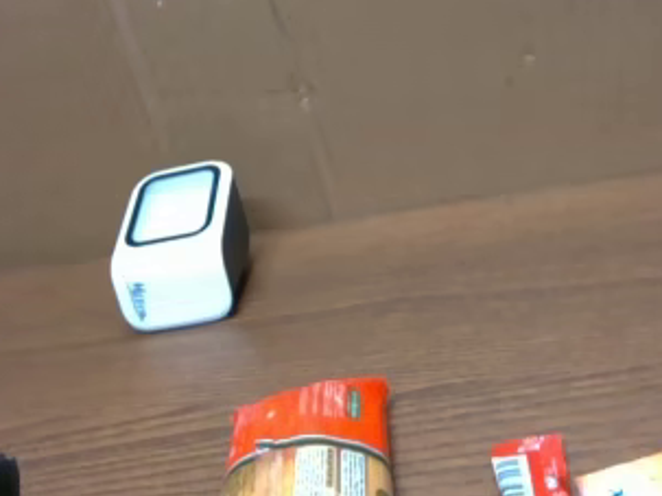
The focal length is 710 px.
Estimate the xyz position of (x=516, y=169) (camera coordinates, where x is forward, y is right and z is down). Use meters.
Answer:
(0.598, 0.159, -0.067)

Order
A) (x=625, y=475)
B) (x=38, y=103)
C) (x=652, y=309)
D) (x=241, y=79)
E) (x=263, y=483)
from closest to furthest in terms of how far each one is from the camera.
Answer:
(x=625, y=475) < (x=263, y=483) < (x=652, y=309) < (x=241, y=79) < (x=38, y=103)

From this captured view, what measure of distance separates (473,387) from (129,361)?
0.842 ft

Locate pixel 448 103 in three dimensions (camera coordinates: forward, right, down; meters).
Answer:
(0.584, 0.099, -0.120)

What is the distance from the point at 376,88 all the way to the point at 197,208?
0.179 metres

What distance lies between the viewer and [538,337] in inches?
16.61

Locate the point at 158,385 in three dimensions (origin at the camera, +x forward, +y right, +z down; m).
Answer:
(0.480, -0.115, 0.092)

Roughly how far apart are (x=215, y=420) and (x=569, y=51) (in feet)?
1.248

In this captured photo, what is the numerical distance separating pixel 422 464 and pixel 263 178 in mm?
363

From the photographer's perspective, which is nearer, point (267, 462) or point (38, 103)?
point (267, 462)

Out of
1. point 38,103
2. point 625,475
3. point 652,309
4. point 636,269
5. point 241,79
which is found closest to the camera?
point 625,475

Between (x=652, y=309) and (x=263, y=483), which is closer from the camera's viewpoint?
(x=263, y=483)

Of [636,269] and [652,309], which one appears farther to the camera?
[636,269]

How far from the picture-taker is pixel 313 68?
0.595m

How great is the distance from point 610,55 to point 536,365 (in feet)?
0.905

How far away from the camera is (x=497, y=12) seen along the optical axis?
541 millimetres

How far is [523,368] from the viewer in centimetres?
40.1

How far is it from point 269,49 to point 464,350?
1.022 feet

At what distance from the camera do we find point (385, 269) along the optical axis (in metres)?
0.546

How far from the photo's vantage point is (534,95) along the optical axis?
566mm

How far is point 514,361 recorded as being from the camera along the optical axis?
40.8 centimetres

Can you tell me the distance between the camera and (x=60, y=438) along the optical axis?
1.489 ft

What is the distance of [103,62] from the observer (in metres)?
0.632
